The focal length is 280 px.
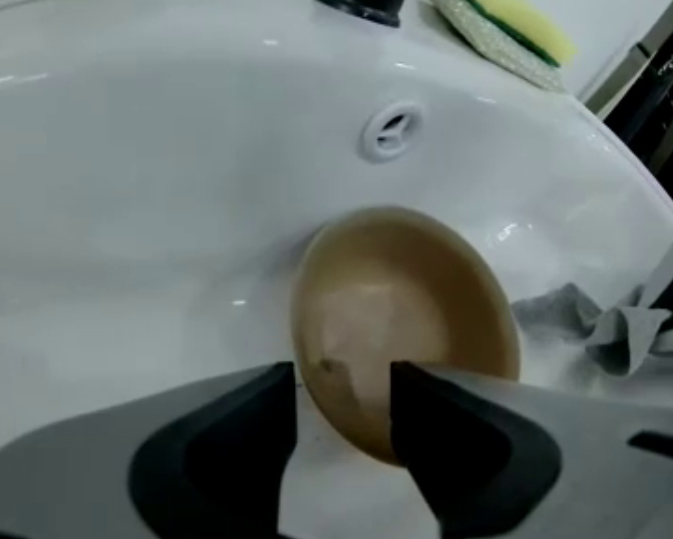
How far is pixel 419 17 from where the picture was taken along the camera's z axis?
13.1 cm

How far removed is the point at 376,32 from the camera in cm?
9.2

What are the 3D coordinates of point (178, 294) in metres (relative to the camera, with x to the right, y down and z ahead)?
(-0.070, 0.012, 0.117)

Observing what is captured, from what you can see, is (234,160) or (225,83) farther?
(234,160)

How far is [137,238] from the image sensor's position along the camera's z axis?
9.0 centimetres

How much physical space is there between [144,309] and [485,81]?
0.200m

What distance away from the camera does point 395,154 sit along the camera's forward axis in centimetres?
11.7

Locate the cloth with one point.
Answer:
(556, 311)

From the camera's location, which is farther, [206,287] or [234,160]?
[206,287]

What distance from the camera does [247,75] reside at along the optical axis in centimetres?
6.7

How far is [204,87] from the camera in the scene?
64 millimetres

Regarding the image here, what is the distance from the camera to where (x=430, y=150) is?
0.125 m

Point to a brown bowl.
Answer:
(402, 307)

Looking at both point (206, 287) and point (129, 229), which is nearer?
point (129, 229)

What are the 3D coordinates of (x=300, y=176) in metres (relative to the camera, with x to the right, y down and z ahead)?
(-0.014, -0.036, 0.104)

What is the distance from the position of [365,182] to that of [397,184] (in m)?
0.020

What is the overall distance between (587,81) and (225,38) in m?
0.561

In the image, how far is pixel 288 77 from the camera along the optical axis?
0.073m

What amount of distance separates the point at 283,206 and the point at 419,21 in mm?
140
